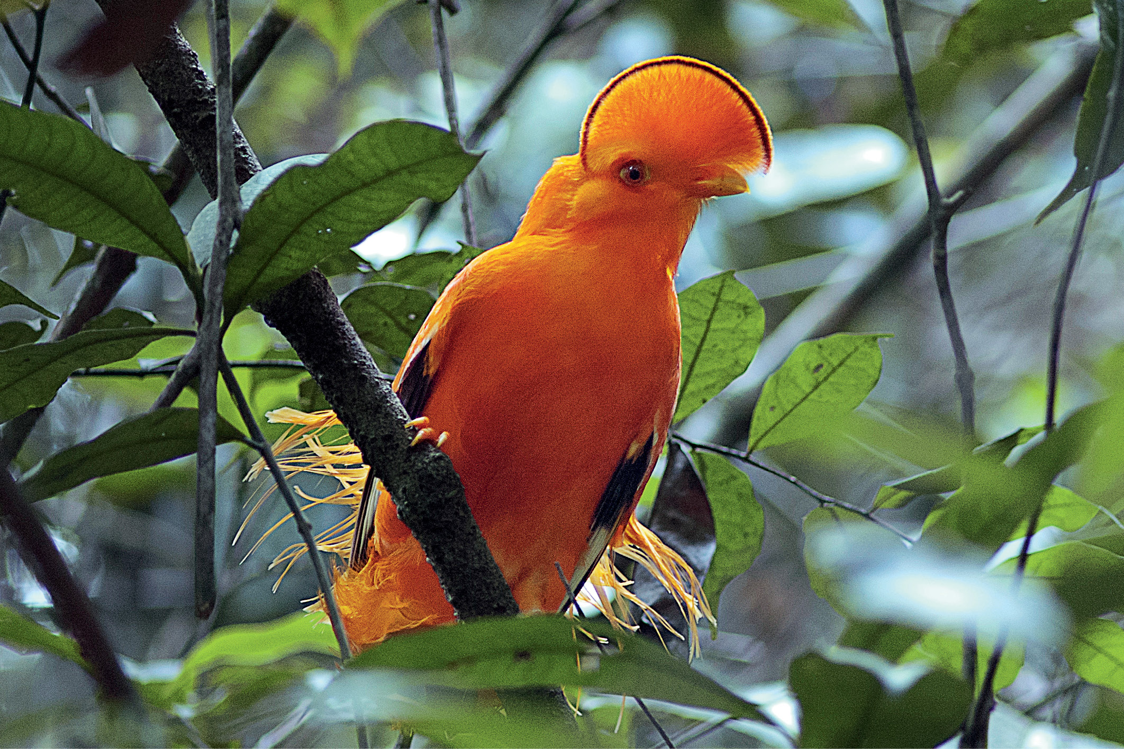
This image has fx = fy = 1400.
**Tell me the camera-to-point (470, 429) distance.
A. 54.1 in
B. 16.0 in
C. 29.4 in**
C

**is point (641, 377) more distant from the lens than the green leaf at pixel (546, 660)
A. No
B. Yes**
B

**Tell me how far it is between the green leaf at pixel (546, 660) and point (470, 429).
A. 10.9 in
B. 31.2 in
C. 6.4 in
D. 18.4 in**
A

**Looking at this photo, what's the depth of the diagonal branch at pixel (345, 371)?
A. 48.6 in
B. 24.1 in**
B

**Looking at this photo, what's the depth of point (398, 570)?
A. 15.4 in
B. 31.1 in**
B

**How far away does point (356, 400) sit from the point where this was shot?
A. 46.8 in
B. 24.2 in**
B

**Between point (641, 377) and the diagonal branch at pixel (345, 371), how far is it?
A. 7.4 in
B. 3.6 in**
A

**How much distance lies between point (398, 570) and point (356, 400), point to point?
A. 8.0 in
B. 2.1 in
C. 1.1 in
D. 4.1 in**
A

